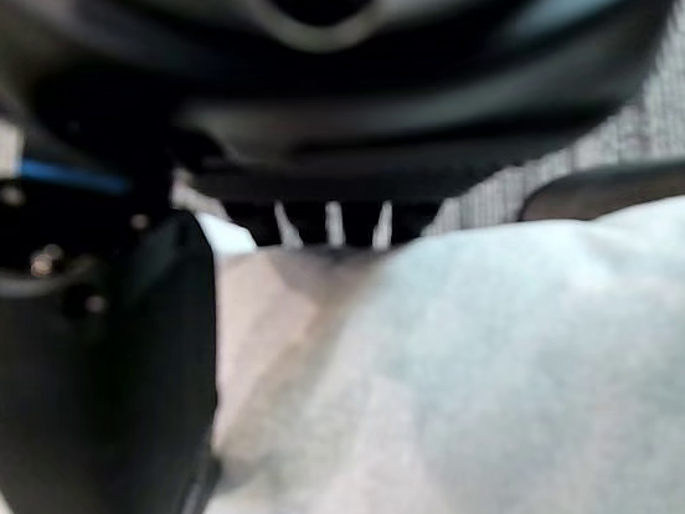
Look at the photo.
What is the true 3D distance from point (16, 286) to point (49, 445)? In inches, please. 1.2 inches or so.
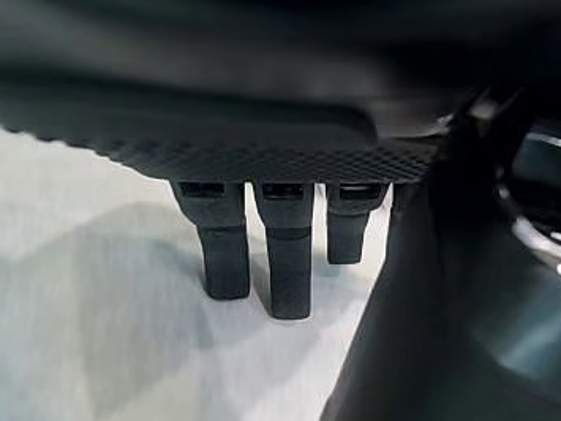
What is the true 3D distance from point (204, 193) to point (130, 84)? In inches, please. 2.3 inches or so.
